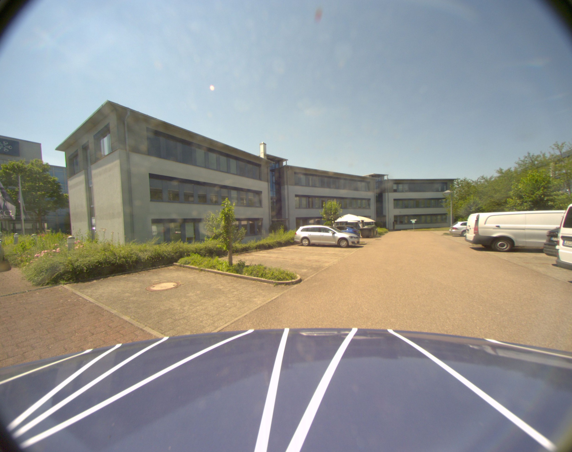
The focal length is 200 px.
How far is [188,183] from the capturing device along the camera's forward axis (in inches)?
648

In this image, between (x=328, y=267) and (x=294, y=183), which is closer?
(x=328, y=267)

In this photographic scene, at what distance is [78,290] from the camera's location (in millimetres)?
5163

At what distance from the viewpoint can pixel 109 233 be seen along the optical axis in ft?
46.5

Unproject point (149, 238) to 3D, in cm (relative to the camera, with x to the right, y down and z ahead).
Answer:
(-964, 74, 1402)

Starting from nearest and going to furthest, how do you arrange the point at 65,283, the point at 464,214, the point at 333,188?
1. the point at 65,283
2. the point at 464,214
3. the point at 333,188

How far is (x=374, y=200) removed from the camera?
38.1 m

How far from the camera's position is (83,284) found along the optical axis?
555 centimetres

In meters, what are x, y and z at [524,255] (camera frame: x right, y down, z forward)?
(10.70, 1.21, 9.06)

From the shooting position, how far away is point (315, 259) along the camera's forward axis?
9.61 metres

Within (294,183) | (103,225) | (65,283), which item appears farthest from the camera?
(294,183)

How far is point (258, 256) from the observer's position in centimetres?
1072

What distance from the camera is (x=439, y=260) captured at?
841cm

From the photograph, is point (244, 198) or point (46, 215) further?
point (46, 215)

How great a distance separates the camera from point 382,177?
39928 mm

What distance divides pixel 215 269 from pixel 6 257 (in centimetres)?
873

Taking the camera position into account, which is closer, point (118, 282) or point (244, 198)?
point (118, 282)

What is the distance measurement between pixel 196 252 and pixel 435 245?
573 inches

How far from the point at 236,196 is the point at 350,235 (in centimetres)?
1295

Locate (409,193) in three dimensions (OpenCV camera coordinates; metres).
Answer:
(24.29, -6.90, 39.92)

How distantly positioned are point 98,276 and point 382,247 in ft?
46.6

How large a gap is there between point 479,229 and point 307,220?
2106cm

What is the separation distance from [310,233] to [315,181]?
63.8 feet
